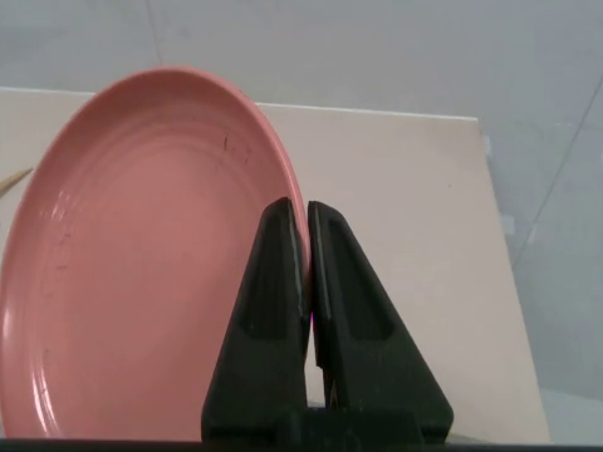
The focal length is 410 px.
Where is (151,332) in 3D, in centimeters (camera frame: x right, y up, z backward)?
(-6.1, -4.3, -16.1)

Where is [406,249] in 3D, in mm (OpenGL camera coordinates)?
(132, -29, -535)

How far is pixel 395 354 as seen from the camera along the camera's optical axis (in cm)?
8.1

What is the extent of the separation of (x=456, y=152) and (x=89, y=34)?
2.384 feet

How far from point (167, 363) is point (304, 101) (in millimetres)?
693

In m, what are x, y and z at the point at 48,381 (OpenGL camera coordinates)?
(-0.114, -0.070, -0.175)

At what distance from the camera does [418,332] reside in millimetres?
439

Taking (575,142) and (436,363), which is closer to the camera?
(436,363)

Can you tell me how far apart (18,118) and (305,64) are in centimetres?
61.7

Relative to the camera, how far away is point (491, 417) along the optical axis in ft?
1.23

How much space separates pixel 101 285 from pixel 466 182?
56.4 centimetres

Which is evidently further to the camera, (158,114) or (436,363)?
(436,363)

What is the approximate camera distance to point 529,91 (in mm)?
695

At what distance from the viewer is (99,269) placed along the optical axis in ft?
0.59

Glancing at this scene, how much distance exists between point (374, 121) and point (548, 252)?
0.47 metres

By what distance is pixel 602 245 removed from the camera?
2.777 feet

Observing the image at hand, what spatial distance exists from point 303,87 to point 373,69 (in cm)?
13.0

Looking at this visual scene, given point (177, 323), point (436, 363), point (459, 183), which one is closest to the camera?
point (177, 323)

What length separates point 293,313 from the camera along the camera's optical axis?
0.282ft

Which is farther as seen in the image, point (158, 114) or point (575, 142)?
point (575, 142)

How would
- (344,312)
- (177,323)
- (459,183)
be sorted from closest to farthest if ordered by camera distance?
(344,312) < (177,323) < (459,183)

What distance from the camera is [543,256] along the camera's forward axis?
0.89 m

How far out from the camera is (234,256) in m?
0.15
